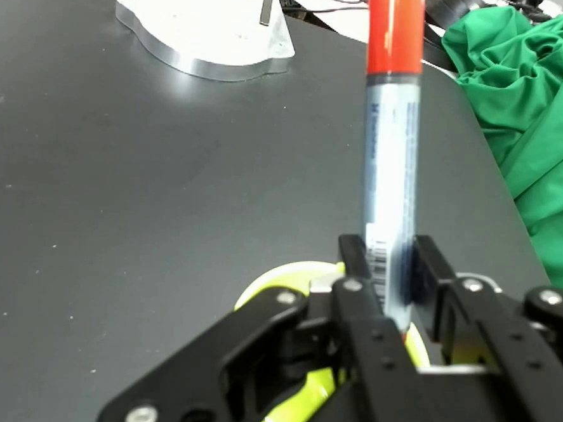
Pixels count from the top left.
Which is the far one, the spot at pixel 425,206 or the slim red-capped marker pen near 393,166?
Answer: the spot at pixel 425,206
What's the camera depth reading for the spot at pixel 398,310?
Answer: 16.0 cm
The spot at pixel 438,306 is less than 25 cm from camera, true?
Answer: yes
In this image, is the spot at pixel 475,364 over 22 cm away from the camera?
Answer: no
So how far is the slim red-capped marker pen near 393,166 from the spot at pixel 184,233?
Answer: 20.4 cm
